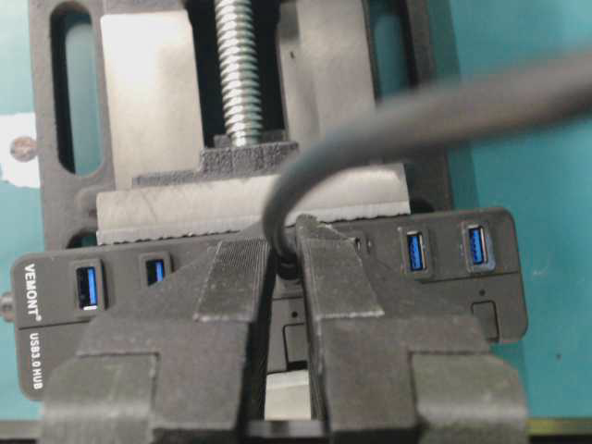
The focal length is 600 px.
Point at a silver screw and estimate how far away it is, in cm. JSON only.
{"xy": [237, 50], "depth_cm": 20.2}
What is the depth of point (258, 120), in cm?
20.5
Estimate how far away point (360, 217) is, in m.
0.197
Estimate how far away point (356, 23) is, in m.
0.223
